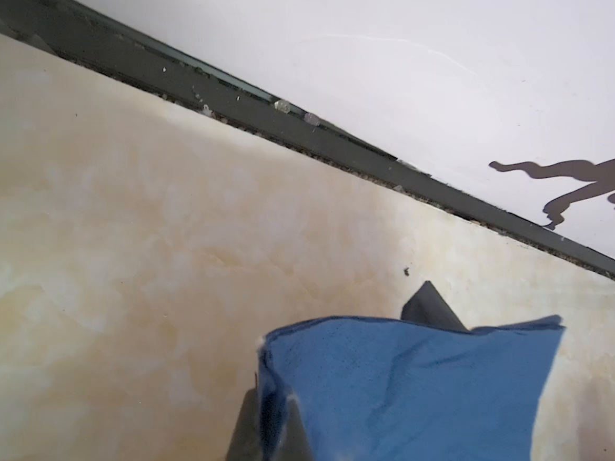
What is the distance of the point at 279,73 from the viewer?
22.8cm

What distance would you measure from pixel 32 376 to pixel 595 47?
1.034ft

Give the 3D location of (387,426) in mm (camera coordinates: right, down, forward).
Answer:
(31, 74, 154)

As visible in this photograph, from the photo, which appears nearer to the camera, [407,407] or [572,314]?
[407,407]

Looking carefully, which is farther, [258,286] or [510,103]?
[510,103]

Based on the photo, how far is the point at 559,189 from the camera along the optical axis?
38.2cm

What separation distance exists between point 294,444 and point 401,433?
101mm

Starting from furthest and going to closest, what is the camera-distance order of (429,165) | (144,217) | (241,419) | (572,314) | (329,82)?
(572,314), (429,165), (329,82), (144,217), (241,419)

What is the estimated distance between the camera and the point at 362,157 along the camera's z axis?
283mm

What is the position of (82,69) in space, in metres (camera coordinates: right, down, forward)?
(-0.110, -0.074, 0.156)

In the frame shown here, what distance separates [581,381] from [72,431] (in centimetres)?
47.5

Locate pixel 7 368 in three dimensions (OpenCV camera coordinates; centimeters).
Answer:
(-11.5, 4.9, 12.4)

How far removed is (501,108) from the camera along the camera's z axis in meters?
0.263

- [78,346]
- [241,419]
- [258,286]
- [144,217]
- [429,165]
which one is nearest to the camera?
[241,419]

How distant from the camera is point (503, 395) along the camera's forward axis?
178 mm

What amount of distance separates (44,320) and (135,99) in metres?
0.106

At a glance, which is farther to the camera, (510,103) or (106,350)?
(510,103)

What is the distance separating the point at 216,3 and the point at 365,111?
5.07 inches

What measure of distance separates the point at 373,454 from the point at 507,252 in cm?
28.0

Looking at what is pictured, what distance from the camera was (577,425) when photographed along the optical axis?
39.4cm

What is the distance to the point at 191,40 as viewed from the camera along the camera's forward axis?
200 millimetres

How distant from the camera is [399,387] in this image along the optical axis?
0.501 feet

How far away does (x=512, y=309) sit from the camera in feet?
1.181
